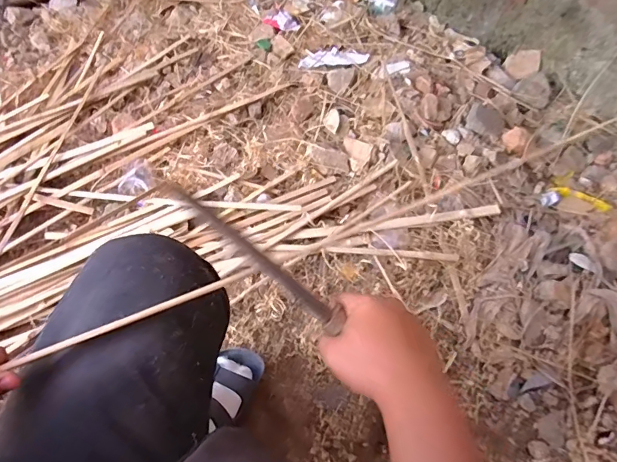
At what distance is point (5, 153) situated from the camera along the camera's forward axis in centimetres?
92.0

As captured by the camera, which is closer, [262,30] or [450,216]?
[450,216]

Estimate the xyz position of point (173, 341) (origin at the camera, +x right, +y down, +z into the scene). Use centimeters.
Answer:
(-13.1, 10.7, 39.6)

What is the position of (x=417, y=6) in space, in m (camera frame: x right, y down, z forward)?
(0.338, -0.705, 1.356)

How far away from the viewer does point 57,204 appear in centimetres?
89.7

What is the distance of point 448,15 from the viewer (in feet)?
4.382

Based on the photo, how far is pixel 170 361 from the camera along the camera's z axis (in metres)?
0.390

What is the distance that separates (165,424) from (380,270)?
2.006ft

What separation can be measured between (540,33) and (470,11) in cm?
20.5

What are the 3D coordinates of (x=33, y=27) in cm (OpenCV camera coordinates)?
(-79.5, -59.1, 114.8)

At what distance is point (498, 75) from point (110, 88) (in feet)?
3.467

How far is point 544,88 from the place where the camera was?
1170mm

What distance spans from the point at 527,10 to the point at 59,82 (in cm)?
127.1

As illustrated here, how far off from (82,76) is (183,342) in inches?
39.13

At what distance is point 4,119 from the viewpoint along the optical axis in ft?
3.155

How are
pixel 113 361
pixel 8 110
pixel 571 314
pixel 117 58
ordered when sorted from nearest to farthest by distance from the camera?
pixel 113 361, pixel 571 314, pixel 8 110, pixel 117 58

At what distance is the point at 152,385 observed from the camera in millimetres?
376

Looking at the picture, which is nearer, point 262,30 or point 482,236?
point 482,236

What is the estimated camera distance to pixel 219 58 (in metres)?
1.170

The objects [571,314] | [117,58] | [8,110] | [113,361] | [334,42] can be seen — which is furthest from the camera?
[334,42]

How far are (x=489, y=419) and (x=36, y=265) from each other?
3.031ft

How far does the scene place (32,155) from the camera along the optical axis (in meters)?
0.927
